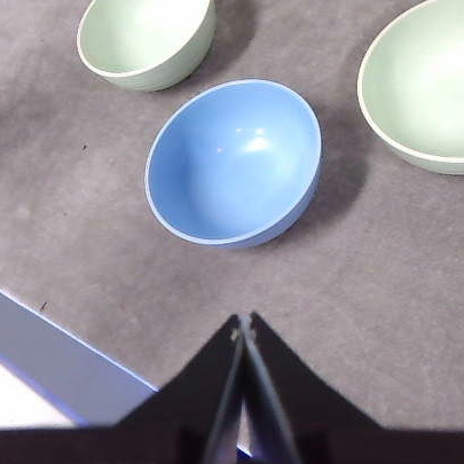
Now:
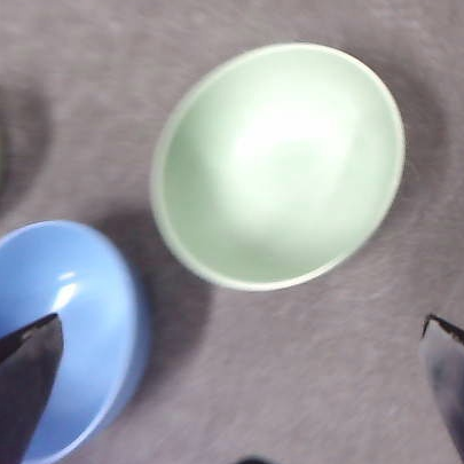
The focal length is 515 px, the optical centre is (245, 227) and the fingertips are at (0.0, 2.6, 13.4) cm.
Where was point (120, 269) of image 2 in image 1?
[316, 128]
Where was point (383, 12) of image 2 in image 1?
out of view
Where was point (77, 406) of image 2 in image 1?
[231, 221]
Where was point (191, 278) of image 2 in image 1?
[353, 163]
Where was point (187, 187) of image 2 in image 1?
[378, 86]
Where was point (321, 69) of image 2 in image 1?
out of view
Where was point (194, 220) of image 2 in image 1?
[379, 109]
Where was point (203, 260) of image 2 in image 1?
[385, 136]
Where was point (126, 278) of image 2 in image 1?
[319, 136]
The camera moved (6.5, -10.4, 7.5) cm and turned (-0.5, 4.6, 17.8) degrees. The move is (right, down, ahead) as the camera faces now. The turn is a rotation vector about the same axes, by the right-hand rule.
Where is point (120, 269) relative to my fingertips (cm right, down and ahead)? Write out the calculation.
In image 1: (316, 128)
Lens distortion: small
Corrected for the turn = (316, 128) rotated by (0.5, -4.6, -17.8) degrees = (241, 113)
Disparity in y = 113 - 269 = -156 px
Pixels from centre = 113 - 227 = -114 px
Depth = (focal length · move down - pixels from centre · move ahead) / disparity = (515 · (-10.4) - (-114) · 7.5) / (-156) = (-5356 - (-855)) / (-156) = -4501 / (-156) = 28.9 cm
Right of the camera = (x - centre x) · depth / focal length = (120 - 245) · 28.9 / 515 = -7.0 cm
Down from the camera = (y - centre y) · depth / focal length = (269 - 227) · 28.9 / 515 = 2.4 cm
From the fingertips = (right, down, depth) - fingertips = (-7.0, 2.4, 28.9) - (0.0, 2.6, 13.4) = (-7.0, -0.2, 15.5) cm
Between the fingers? no
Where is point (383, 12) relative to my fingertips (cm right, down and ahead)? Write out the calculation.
In image 1: out of view, so can't triangulate
Depth by eye ≈ 33.0 cm
Right of the camera = (x - centre x) · depth / focal length = (383 - 245) · 33.0 / 515 = 8.8 cm
Down from the camera = (y - centre y) · depth / focal length = (12 - 227) · 33.0 / 515 = -13.8 cm
From the fingertips = (right, down, depth) - fingertips = (8.8, -13.8, 33.0) - (0.0, 2.6, 13.4) = (8.8, -16.4, 19.6) cm
Between the fingers? no
